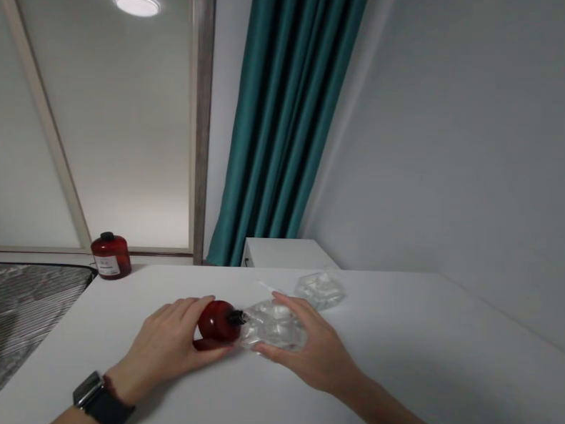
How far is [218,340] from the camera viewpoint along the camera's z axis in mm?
285

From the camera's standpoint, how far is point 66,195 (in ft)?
3.883

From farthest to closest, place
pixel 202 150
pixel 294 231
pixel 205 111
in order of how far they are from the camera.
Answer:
1. pixel 294 231
2. pixel 202 150
3. pixel 205 111

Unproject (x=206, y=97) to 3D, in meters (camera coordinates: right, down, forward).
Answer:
(-0.341, -0.701, 0.981)

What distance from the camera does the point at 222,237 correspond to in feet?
4.393

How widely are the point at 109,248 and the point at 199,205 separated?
90.1 cm

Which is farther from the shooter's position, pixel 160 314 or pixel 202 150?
pixel 202 150

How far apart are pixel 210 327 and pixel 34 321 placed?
2.071ft

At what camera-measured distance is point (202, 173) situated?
1.182m

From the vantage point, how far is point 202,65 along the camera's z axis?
2.992ft

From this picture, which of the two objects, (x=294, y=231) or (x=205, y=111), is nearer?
(x=205, y=111)

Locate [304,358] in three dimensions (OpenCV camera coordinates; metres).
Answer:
(0.024, 0.228, 0.280)

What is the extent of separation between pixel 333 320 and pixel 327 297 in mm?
58

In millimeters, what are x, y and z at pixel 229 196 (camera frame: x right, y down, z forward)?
(-284, -109, 1191)

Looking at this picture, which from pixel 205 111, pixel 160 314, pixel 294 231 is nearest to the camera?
pixel 160 314

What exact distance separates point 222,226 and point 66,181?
3.537 ft

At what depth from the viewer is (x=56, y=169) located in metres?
1.049

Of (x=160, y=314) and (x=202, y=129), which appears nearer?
(x=160, y=314)

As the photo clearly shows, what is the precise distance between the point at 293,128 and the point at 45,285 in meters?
1.263

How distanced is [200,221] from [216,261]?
0.388m

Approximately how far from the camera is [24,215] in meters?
1.167

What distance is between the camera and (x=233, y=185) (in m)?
1.150

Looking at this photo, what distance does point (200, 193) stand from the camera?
124.8 cm
